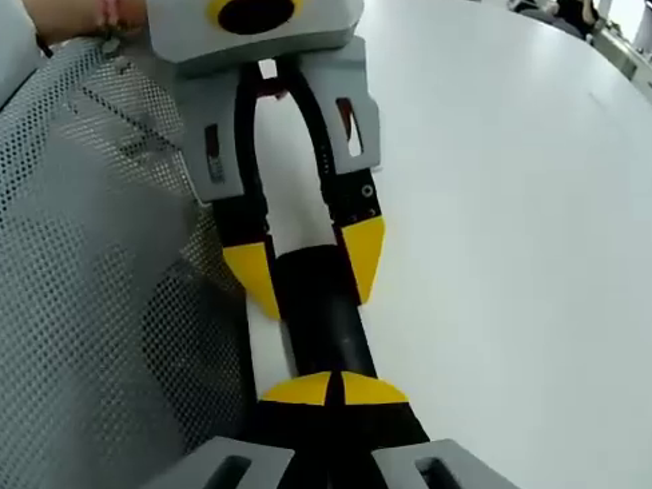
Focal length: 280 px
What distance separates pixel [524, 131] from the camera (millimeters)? 219
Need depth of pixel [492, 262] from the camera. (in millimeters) 163
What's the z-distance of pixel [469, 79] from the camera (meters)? 0.260
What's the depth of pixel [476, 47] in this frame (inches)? 12.2
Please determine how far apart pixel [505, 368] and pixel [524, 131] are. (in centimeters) 23.0
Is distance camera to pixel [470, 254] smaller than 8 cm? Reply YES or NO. NO.
